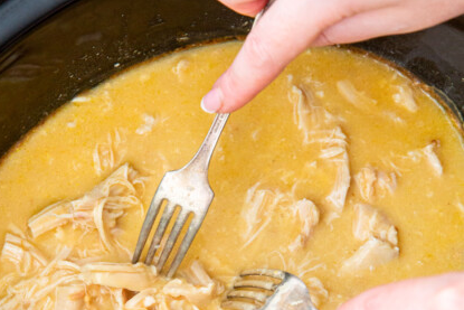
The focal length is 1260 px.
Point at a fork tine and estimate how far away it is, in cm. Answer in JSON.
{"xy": [148, 224], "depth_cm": 56.1}
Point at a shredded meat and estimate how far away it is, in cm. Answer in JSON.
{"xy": [325, 140], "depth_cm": 58.6}
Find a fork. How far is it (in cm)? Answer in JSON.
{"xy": [185, 196], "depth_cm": 56.2}
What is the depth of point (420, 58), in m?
0.59
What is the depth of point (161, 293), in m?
0.56
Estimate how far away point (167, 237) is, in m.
0.56
